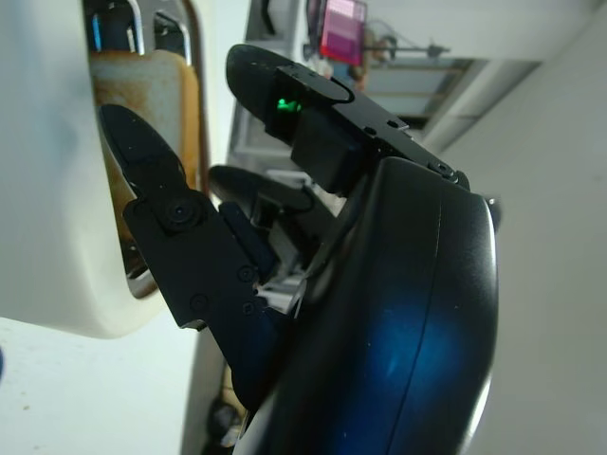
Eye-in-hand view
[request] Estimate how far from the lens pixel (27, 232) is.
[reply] roughly 10.4 centimetres
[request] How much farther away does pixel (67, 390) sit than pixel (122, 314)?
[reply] roughly 16.0 centimetres
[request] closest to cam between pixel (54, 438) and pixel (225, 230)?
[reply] pixel (225, 230)
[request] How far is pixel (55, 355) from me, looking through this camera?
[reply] roughly 26.9 centimetres
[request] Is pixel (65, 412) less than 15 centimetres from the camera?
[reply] no
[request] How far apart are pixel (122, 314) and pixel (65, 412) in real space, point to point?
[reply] roughly 27.6 centimetres
